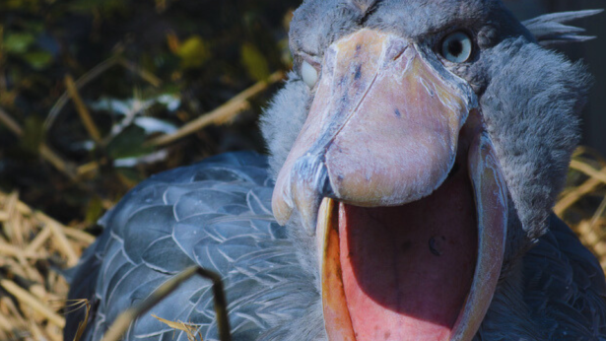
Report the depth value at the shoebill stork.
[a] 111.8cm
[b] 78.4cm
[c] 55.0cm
b
